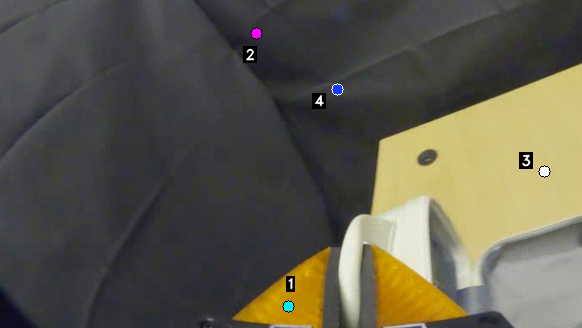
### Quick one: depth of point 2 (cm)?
99.7 centimetres

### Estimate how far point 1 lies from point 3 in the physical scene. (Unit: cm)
56.9 centimetres

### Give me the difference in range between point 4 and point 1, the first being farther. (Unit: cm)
94.6 centimetres

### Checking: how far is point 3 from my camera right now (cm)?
36.7 centimetres

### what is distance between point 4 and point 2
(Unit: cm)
43.3 centimetres

